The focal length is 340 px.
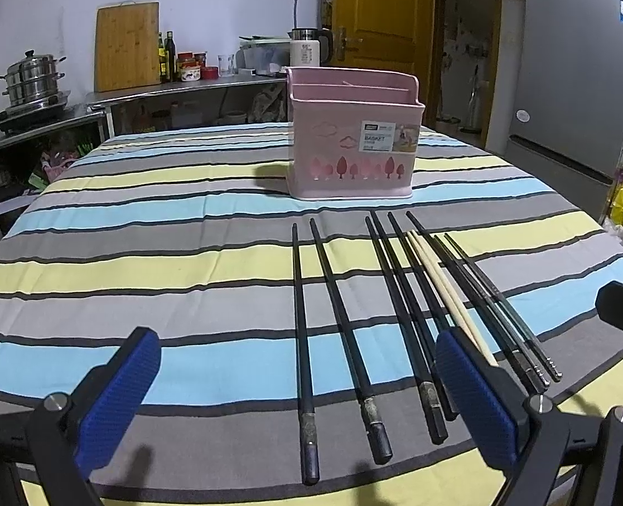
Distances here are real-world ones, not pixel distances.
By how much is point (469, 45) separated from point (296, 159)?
4313mm

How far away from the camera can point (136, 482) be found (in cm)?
12.1

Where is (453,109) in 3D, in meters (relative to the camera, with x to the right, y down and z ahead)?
(1.724, -1.685, 3.601)

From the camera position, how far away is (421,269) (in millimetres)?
275

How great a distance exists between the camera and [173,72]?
1413mm

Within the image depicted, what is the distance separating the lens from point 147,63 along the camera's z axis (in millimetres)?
1305

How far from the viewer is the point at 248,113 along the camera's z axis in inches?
66.43

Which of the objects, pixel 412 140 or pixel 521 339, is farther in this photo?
pixel 412 140

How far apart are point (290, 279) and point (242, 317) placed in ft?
0.17

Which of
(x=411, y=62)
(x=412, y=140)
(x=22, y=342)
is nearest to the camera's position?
(x=22, y=342)

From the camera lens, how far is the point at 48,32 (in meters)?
0.98

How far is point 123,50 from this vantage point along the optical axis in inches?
48.21

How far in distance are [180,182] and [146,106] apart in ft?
4.29

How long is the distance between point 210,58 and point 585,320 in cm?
185.6

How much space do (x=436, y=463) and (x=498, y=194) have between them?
0.37 m

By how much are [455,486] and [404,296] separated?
0.14 m

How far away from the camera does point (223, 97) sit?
1605 millimetres

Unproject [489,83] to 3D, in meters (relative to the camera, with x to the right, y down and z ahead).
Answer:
(1.708, -1.556, 2.632)

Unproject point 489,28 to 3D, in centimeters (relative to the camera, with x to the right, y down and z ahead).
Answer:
(204.8, -245.8, 284.9)

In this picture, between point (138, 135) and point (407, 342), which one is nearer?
point (407, 342)

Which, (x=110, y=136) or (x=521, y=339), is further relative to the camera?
(x=110, y=136)

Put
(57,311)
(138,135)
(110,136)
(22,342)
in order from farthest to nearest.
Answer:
(110,136) > (138,135) > (57,311) > (22,342)

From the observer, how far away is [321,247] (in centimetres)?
29.6
